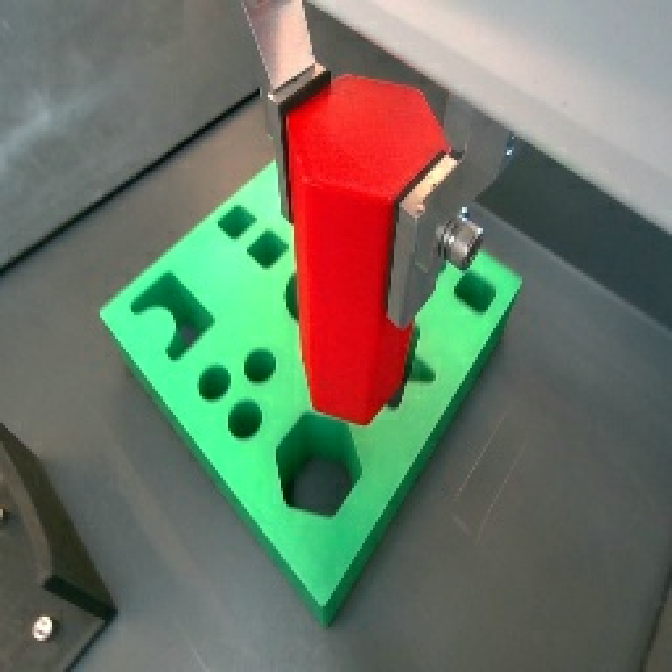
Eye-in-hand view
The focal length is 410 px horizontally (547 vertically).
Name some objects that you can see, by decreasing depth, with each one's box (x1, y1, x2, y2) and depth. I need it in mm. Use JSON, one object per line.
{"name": "green block with holes", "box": [102, 165, 520, 625], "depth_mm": 301}
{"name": "black plastic part", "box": [0, 425, 116, 672], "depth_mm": 204}

